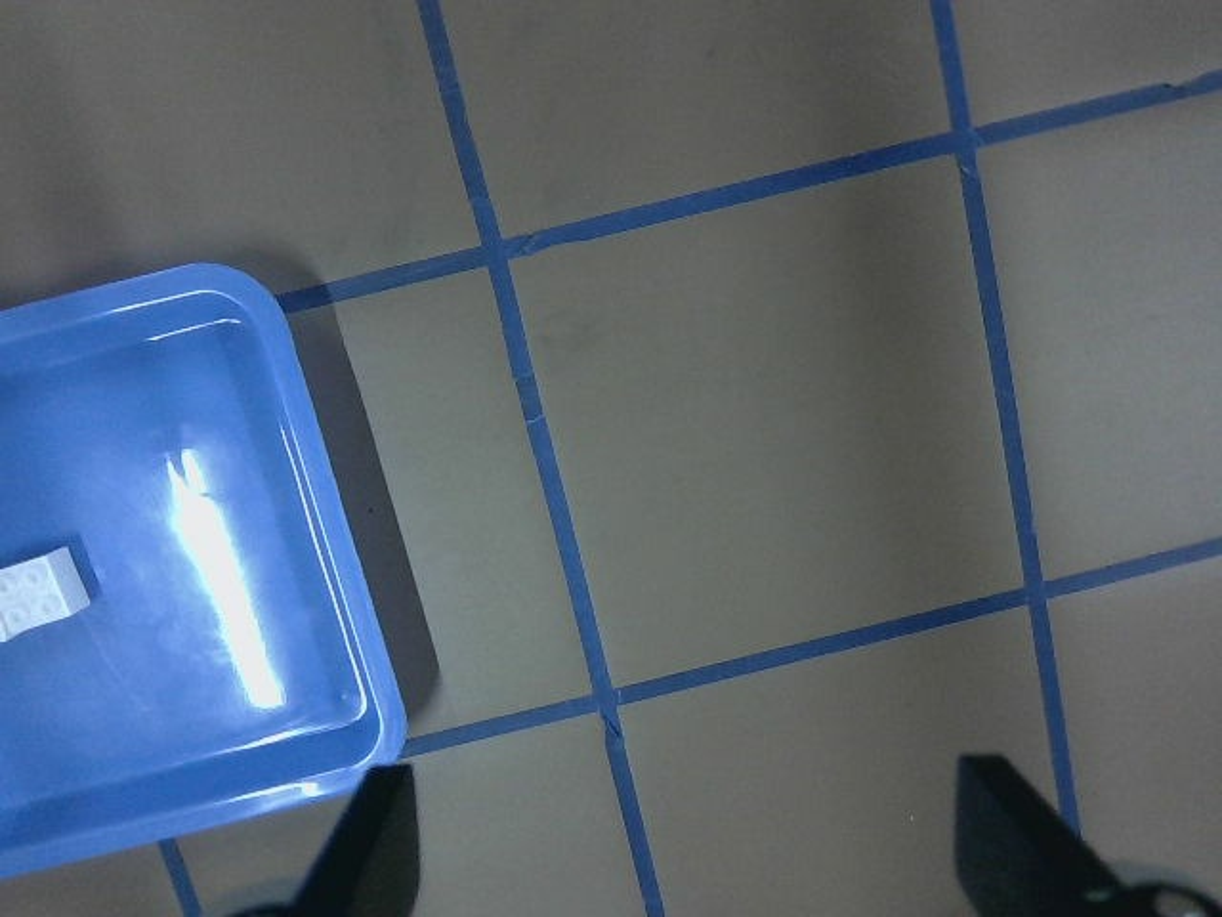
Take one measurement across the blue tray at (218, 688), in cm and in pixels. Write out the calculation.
Physical size ~ 26.5 cm
Edge pixels: (81, 293), (210, 826)
Apparent size = sqrt((210 - 81)**2 + (826 - 293)**2) = 548 px
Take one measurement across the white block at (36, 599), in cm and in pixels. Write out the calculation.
Physical size ~ 3.1 cm
Edge pixels: (22, 562), (46, 623)
Apparent size = sqrt((46 - 22)**2 + (623 - 562)**2) = 66 px
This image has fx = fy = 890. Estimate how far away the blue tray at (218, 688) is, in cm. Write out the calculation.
Depth = focal length * physical size / apparent size = 890 * 26.5 / 548 = 43.0 cm
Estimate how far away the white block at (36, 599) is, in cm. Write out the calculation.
Depth = focal length * physical size / apparent size = 890 * 3.1 / 66 = 41.8 cm
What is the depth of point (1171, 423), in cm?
46.5
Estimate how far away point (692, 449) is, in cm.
45.4
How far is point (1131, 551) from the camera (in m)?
0.47
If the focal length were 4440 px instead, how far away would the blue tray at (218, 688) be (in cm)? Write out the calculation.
Depth = focal length * physical size / apparent size = 4440 * 26.5 / 548 = 214.7 cm
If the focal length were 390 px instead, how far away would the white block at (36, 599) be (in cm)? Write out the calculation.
Depth = focal length * physical size / apparent size = 390 * 3.1 / 66 = 18.3 cm
